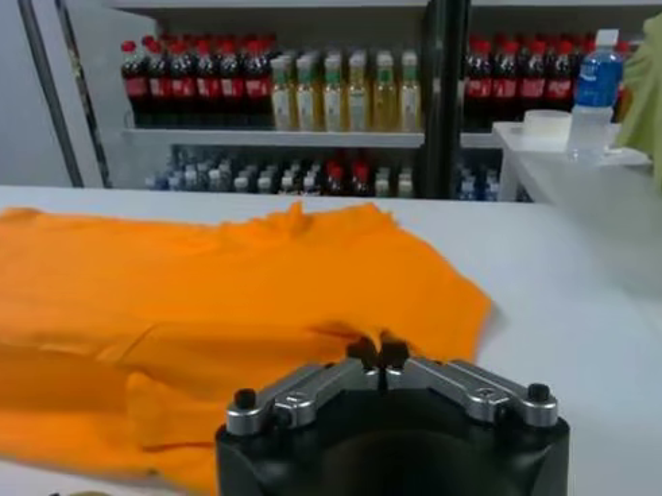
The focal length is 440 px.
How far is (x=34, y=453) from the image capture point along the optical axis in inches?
9.69

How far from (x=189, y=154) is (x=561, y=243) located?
1.408m

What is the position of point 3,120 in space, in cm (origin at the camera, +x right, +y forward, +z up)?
(-142.5, 203.6, 55.6)

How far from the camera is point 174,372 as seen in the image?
275 millimetres

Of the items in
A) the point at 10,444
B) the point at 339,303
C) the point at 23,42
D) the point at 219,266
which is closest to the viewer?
the point at 10,444

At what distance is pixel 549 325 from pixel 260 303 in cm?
22.9

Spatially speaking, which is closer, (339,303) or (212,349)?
(212,349)

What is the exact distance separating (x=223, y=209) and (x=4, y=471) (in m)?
0.362

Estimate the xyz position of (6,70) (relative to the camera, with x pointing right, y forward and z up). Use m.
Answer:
(-1.342, 1.935, 0.735)

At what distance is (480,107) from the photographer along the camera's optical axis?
118.4 cm

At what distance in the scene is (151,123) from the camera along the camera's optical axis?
1349 millimetres

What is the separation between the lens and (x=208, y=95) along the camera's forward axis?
1.272 metres

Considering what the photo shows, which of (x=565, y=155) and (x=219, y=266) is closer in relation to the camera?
(x=219, y=266)

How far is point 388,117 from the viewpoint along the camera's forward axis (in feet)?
4.059

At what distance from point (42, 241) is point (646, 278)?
0.607 meters

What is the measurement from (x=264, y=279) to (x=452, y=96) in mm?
876

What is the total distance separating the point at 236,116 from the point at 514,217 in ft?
3.264

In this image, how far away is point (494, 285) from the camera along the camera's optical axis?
0.380 metres

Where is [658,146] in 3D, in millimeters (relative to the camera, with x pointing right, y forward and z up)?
(467, 589, 145)

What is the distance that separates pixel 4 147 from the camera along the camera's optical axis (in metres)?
2.096

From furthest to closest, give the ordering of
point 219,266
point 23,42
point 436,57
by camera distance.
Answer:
point 23,42
point 436,57
point 219,266

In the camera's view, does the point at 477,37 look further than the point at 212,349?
Yes

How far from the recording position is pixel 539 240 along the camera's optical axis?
1.490 ft
